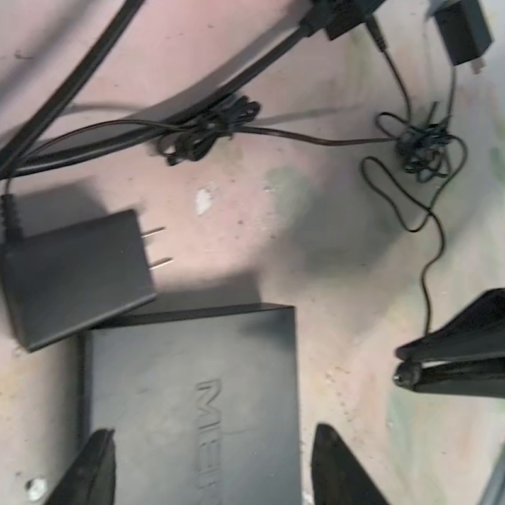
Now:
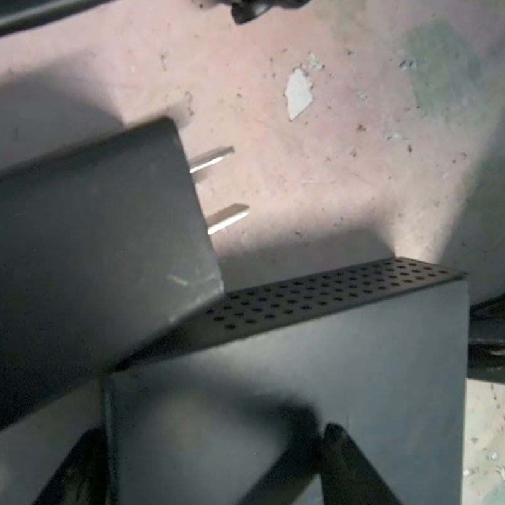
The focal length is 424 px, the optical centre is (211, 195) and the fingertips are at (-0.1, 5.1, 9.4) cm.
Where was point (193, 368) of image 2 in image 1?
[133, 333]
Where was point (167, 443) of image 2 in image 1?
[119, 370]
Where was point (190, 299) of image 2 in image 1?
[138, 296]
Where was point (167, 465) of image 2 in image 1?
[122, 381]
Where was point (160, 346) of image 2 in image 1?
[118, 321]
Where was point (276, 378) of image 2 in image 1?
[178, 347]
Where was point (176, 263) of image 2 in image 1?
[132, 277]
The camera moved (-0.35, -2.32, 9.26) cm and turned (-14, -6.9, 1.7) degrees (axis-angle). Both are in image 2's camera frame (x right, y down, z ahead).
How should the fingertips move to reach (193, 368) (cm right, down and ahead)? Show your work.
In image 1: (133, 333)
Lens distortion: small
Without the rotation = (133, 333) rotated by (14, 6.9, -1.7) degrees = (190, 225)
Parallax in y = 225 - 368 = -143 px
Pixels from centre = 225 - 195 = 30 px
Depth = (focal length * move down - pixels from centre * move ahead) / parallax = (424 * (-2.32) - 30 * 9.26) / (-143) = (-983.68 - 277.8) / (-143) = -1261.48 / (-143) = 8.8 cm
Right of the camera ≈ -0.4 cm
Down from the camera ≈ 3.3 cm
From the fingertips = (right, down, depth) - fingertips = (-0.4, 3.3, 8.8) - (-0.1, 5.1, 9.4) = (-0.3, -1.8, -0.6) cm
Between the fingers? no
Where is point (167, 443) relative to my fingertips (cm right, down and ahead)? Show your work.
In image 1: (119, 370)
Lens distortion: small
Without the rotation = (119, 370) rotated by (14, 6.9, -1.7) degrees = (179, 257)
Parallax in y = 257 - 443 = -186 px
Pixels from centre = 257 - 195 = 62 px
Depth = (focal length * move down - pixels from centre * move ahead) / parallax = (424 * (-2.32) - 62 * 9.26) / (-186) = (-983.68 - 574.12) / (-186) = -1557.8 / (-186) = 8.4 cm
Right of the camera ≈ -0.8 cm
Down from the camera ≈ 4.6 cm
From the fingertips = (right, down, depth) - fingertips = (-0.8, 4.6, 8.4) - (-0.1, 5.1, 9.4) = (-0.7, -0.5, -1.0) cm
Between the fingers? yes
